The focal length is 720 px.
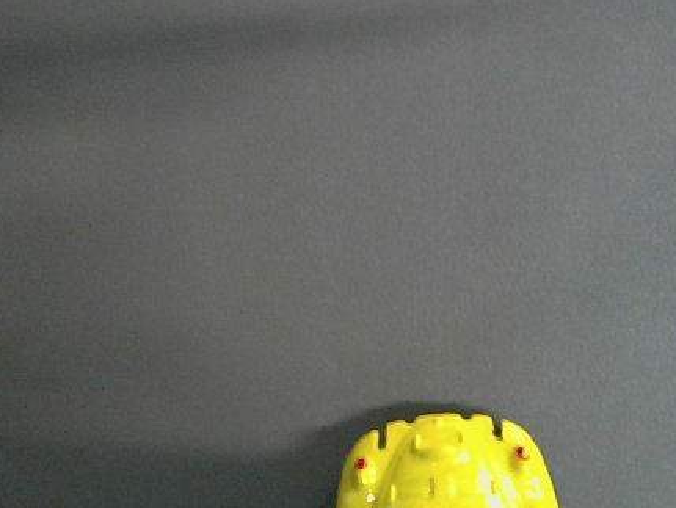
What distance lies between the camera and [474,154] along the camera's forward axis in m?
0.16

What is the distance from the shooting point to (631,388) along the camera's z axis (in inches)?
6.26

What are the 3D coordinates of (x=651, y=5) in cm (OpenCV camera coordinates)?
(6.9, -5.5, 15.5)

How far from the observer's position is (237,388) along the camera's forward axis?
17.0 cm

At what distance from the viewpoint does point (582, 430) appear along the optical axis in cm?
16.1

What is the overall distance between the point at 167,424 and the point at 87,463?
21 millimetres

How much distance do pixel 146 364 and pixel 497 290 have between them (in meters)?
0.08

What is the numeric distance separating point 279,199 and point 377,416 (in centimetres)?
5.4

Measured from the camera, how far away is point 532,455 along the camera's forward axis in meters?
0.15

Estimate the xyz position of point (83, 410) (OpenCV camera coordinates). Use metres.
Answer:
(-0.059, 0.036, 0.174)

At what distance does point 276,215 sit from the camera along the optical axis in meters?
0.17

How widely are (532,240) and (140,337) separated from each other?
0.304ft

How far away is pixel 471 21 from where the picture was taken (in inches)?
6.28

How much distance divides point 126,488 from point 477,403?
8.4 cm

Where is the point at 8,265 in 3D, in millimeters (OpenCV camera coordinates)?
(-76, 3, 175)

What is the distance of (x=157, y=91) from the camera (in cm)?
16.9

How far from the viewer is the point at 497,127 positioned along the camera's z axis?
0.525 feet

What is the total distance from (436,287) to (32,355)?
9.6 centimetres
